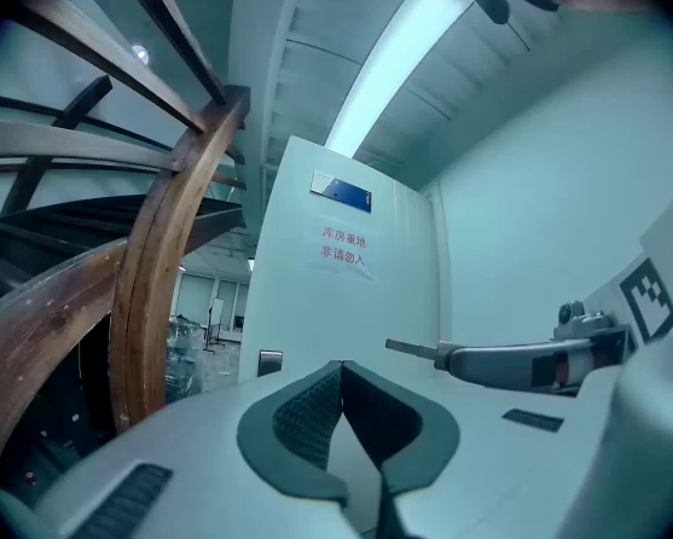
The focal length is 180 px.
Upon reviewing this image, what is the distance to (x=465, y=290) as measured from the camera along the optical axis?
74.4 cm

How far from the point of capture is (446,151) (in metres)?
0.931

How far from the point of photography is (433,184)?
1.012 meters

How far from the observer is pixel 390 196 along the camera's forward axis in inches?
33.98

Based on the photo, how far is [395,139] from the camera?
3.844ft

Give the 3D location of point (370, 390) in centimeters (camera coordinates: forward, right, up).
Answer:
(7.8, 1.6, -5.9)

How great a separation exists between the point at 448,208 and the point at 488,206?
0.764 ft

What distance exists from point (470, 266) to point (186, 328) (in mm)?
1670

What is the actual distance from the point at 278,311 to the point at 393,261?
20.33 inches

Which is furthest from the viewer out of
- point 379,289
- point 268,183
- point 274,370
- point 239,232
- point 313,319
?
point 239,232

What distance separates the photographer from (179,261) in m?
0.565

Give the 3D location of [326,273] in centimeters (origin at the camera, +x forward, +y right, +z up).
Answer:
(64.0, -3.4, -1.5)

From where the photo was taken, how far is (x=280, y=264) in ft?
1.901

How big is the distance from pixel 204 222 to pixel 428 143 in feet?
5.389

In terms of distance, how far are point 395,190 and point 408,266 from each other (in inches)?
16.13

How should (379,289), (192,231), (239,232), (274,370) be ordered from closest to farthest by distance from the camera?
1. (274,370)
2. (379,289)
3. (192,231)
4. (239,232)

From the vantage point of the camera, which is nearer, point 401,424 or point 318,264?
point 401,424

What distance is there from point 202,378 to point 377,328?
4.460 ft

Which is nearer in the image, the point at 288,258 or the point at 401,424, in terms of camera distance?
the point at 401,424

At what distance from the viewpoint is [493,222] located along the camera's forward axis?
65.6cm

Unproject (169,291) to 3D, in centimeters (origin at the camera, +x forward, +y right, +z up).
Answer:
(51.6, -59.3, -7.6)

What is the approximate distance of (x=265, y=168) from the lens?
4.317 ft

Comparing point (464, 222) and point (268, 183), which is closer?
point (464, 222)
